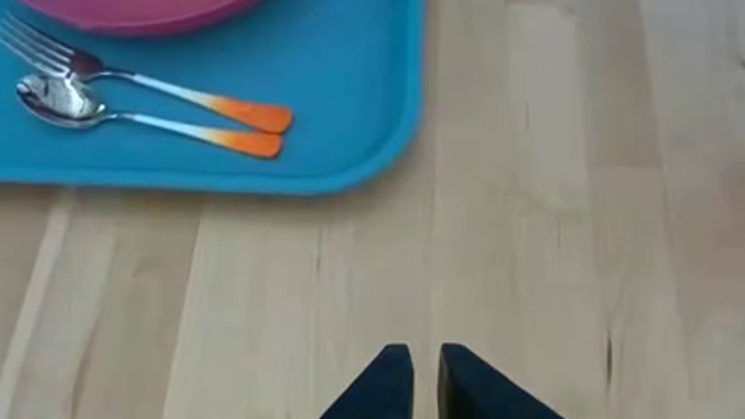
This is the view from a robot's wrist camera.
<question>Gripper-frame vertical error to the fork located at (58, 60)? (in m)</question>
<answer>0.047 up</answer>
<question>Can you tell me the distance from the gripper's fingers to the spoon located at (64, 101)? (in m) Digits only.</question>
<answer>0.357</answer>
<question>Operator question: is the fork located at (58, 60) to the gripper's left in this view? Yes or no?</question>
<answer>Yes.</answer>
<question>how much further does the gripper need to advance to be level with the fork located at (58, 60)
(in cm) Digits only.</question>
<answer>33.1</answer>
